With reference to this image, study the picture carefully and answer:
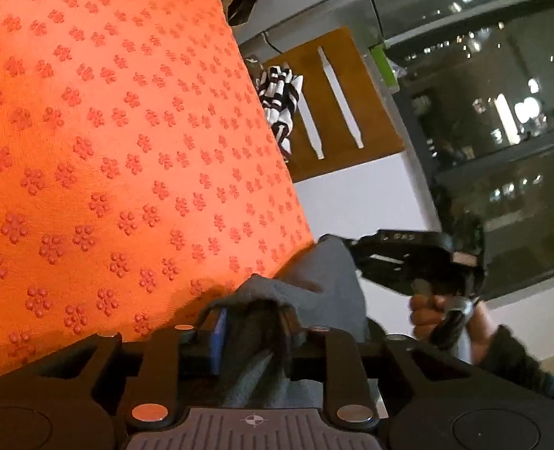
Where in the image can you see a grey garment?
(318,276)

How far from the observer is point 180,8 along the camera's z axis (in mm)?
277

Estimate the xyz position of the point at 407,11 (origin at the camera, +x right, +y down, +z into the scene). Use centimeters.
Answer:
(54.7, -86.6, 115.9)

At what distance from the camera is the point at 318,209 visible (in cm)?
172.8

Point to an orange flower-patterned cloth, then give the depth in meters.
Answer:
(71, 113), 0.143 meters

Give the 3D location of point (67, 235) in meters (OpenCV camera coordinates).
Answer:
(-0.086, 0.004, 0.126)

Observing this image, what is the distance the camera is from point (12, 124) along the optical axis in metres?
0.111

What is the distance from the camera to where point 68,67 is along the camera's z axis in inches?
5.75

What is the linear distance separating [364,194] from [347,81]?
0.778 meters

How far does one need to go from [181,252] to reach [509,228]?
1801mm

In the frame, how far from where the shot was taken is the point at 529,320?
1468 mm

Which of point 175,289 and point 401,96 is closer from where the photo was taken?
point 175,289

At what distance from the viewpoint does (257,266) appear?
0.844ft

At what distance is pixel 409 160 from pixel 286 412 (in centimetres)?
164.7

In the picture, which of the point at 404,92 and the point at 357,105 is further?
the point at 404,92

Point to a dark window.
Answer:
[514,136]

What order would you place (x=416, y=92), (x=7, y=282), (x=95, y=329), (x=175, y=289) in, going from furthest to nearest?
(x=416, y=92)
(x=175, y=289)
(x=95, y=329)
(x=7, y=282)

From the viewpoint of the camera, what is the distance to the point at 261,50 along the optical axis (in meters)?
1.100

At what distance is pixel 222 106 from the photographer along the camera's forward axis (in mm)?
290

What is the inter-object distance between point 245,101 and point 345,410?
0.321 m
